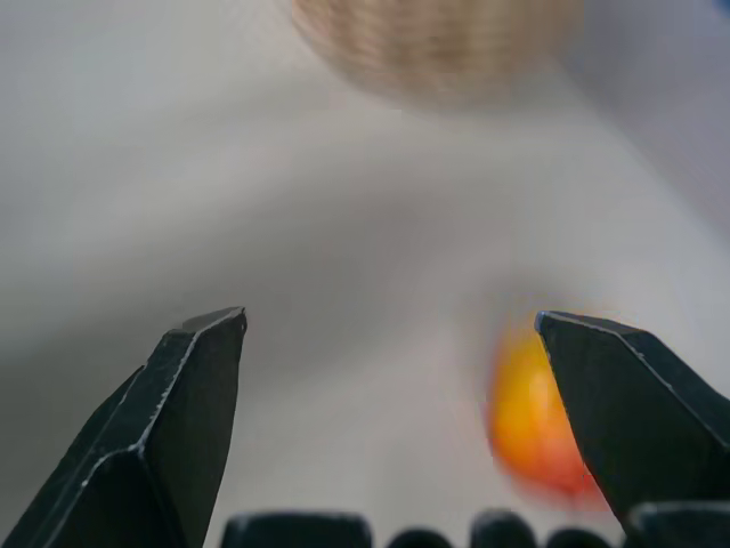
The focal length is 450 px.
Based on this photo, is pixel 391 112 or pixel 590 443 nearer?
pixel 590 443

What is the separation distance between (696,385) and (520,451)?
10.2 centimetres

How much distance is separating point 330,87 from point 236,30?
7.3cm

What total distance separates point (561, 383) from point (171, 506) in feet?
0.25

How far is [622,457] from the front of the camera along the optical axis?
7.4cm

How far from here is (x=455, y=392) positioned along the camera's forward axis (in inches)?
8.21

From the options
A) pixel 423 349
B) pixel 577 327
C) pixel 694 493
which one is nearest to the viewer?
pixel 694 493

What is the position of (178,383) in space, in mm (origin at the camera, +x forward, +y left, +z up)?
(66, 26, -16)

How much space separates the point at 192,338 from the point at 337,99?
22.7 centimetres

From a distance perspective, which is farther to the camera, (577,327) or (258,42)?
(258,42)

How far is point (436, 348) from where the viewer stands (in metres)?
0.22

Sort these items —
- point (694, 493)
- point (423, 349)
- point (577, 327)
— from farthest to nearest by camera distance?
point (423, 349) → point (577, 327) → point (694, 493)

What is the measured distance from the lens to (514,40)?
238 millimetres

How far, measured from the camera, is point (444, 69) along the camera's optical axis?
246mm

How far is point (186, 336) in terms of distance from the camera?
75 millimetres

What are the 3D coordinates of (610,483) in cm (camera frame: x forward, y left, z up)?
(7.7, -4.3, -3.6)

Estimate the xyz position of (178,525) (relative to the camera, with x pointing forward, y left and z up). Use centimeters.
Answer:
(6.3, 2.6, -3.6)

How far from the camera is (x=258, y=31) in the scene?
0.928ft

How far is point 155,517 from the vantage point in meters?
0.06

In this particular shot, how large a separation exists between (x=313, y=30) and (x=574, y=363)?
25.3cm

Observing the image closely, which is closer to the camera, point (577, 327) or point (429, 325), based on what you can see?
point (577, 327)

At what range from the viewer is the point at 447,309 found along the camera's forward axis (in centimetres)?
22.6

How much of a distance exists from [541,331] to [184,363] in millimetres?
77
